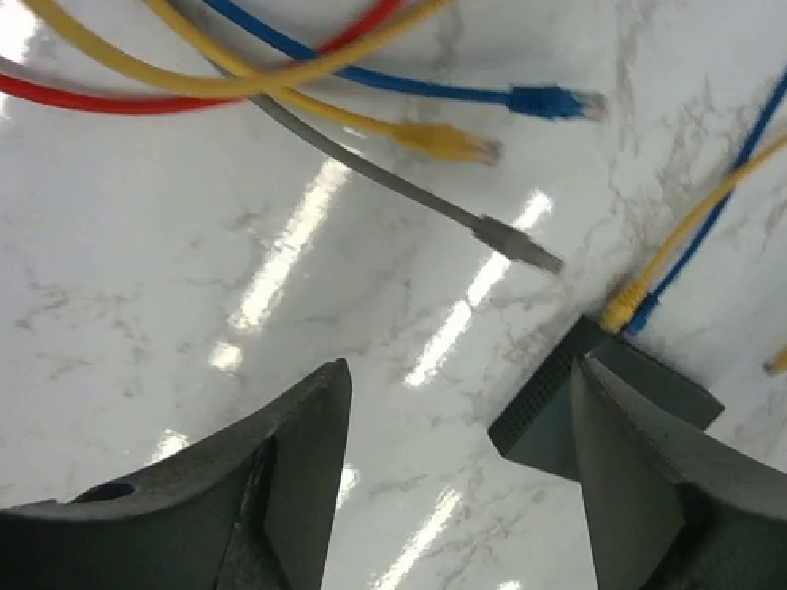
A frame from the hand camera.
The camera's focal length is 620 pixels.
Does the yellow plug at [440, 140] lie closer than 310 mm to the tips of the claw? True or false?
True.

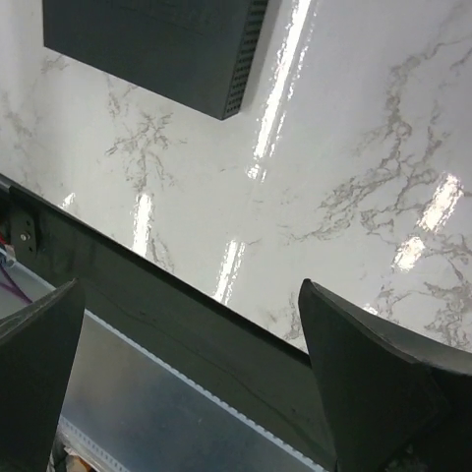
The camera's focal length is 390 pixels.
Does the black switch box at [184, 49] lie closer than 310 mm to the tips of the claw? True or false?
True.

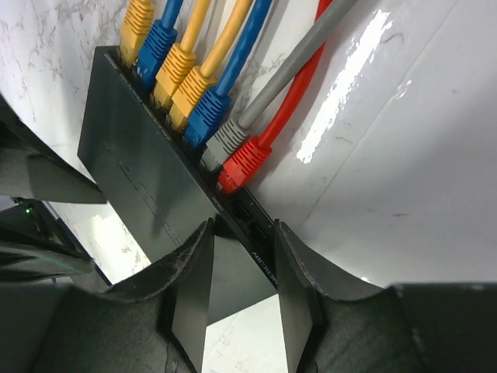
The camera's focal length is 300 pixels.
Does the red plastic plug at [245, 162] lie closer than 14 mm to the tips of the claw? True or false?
False.

